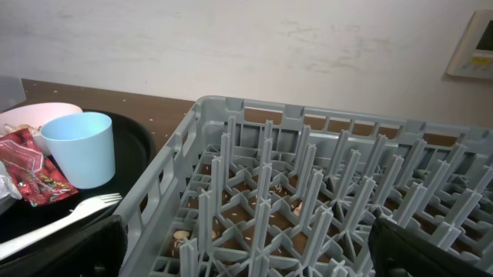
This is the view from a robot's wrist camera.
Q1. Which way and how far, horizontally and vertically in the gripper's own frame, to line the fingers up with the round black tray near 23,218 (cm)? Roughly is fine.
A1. left by 26, then down by 13

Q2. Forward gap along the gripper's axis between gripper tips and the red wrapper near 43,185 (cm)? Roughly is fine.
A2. 18

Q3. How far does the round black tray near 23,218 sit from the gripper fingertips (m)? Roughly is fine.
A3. 0.32

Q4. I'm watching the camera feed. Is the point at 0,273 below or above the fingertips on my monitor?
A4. below

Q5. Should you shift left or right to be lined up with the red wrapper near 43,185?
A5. left

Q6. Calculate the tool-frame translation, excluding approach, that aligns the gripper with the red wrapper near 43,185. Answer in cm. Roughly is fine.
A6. left by 25, then down by 11

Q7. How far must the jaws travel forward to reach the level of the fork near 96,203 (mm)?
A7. 169

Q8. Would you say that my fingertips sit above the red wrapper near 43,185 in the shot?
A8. no

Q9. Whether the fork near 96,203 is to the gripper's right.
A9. no

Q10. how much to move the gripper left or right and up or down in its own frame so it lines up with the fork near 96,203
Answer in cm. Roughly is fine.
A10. left by 18, then down by 13

